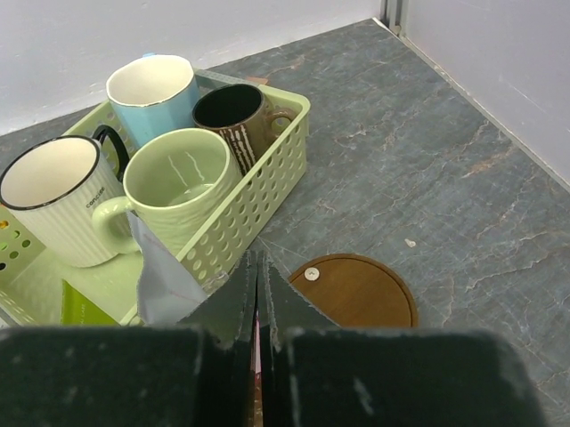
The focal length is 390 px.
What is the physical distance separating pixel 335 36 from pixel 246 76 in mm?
149

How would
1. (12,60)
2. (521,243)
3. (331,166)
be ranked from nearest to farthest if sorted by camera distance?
(521,243) → (331,166) → (12,60)

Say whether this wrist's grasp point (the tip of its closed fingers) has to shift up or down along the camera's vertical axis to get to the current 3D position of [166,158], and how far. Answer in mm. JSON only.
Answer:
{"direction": "up", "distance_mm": 66}

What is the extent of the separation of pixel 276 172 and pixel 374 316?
144 millimetres

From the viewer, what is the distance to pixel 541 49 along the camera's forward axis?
39.2 centimetres

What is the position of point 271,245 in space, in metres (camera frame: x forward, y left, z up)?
(0.356, 0.013, -0.029)

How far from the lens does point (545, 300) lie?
0.975 ft

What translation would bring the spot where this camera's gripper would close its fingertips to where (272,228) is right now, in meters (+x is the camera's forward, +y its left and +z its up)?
(0.218, 0.001, 0.003)

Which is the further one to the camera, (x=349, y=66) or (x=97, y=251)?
(x=349, y=66)

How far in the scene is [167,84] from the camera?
366 mm

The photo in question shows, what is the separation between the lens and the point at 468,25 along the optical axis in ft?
1.566

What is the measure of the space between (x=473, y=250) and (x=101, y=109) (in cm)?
37.6

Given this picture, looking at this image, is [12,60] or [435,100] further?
[12,60]

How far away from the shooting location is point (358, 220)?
0.362m

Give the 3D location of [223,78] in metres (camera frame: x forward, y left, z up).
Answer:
(0.385, 0.062, 0.136)

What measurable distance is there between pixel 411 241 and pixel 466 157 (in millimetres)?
117

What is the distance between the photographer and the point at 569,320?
286 mm

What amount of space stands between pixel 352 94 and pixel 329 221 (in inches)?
7.58

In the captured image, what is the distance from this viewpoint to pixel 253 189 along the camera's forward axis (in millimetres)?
313

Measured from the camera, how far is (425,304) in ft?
1.002

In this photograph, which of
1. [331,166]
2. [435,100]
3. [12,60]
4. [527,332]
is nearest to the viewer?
[527,332]

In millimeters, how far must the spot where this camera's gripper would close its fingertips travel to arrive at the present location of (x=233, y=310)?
63

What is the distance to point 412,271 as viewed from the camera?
32.3cm

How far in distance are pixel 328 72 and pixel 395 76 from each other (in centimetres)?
8.6

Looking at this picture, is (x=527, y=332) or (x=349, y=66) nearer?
(x=527, y=332)

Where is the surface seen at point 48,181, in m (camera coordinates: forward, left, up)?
(0.325, 0.208, 0.028)

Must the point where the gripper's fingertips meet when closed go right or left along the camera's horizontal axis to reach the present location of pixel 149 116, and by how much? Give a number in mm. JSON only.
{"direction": "left", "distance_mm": 109}
